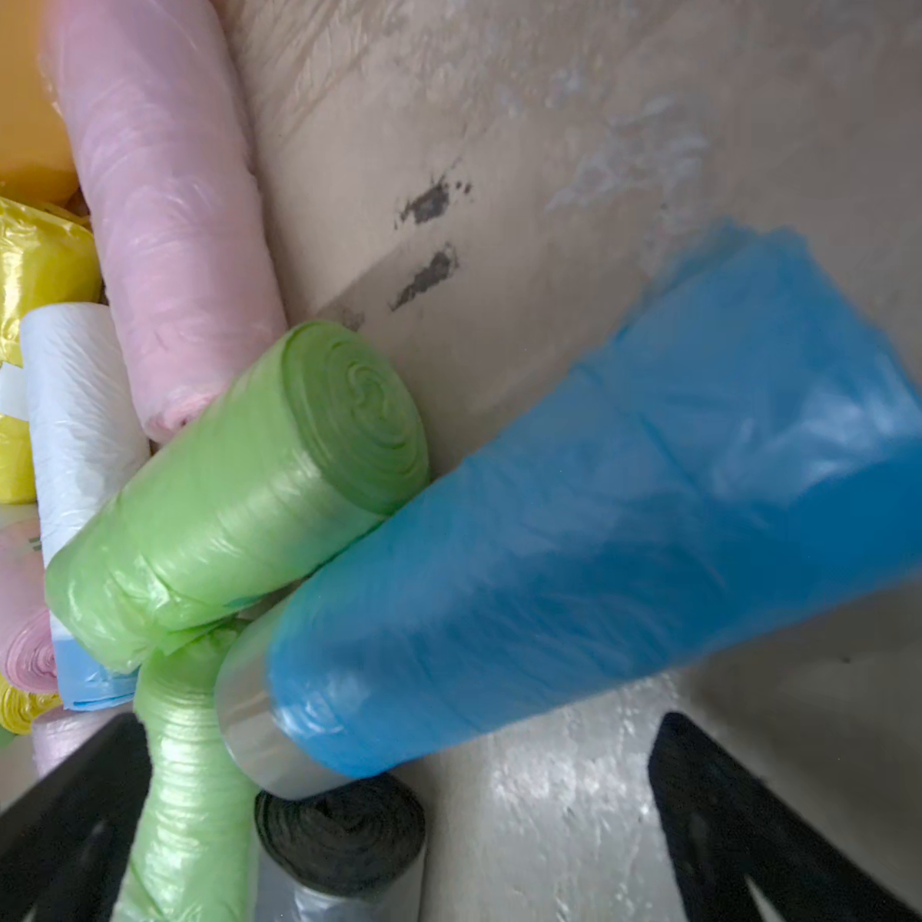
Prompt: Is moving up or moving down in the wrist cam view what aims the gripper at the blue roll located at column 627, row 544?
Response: up

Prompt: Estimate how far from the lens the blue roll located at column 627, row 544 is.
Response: 0.075 m

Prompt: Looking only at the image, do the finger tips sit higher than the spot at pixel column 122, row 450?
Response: no

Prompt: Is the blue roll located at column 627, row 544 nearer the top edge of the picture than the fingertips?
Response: yes

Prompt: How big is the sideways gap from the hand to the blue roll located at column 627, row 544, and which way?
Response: 0.033 m right

